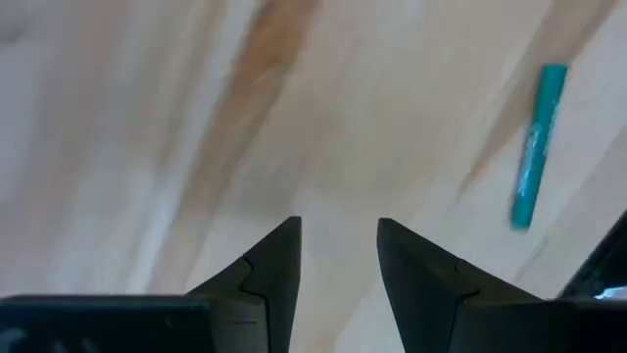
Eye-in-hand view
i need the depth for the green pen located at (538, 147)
135 mm.
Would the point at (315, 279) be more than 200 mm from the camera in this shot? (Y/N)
N.
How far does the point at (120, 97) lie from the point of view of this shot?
80 mm.
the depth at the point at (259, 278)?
64 mm.
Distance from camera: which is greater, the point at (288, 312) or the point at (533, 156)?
The point at (533, 156).
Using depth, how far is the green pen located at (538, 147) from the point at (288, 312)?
125 mm.
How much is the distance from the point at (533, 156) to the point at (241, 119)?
124 mm.
